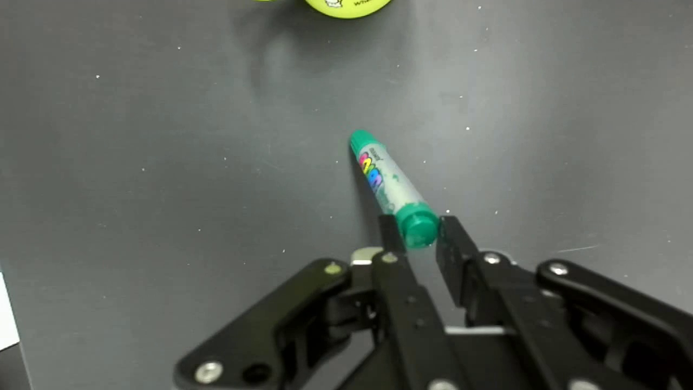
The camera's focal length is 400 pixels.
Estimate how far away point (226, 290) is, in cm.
28.6
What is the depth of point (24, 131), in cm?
31.5
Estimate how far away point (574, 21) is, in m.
0.259
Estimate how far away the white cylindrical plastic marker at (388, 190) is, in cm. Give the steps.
Physical size: about 1.9 cm
Opposite edges: (376, 199), (407, 178)
Size in the image = sqrt((407 - 376)^2 + (199 - 178)^2) = 37 px
Distance = focal length * physical size / size in the image = 400 * 1.9 / 37 = 20.5 cm
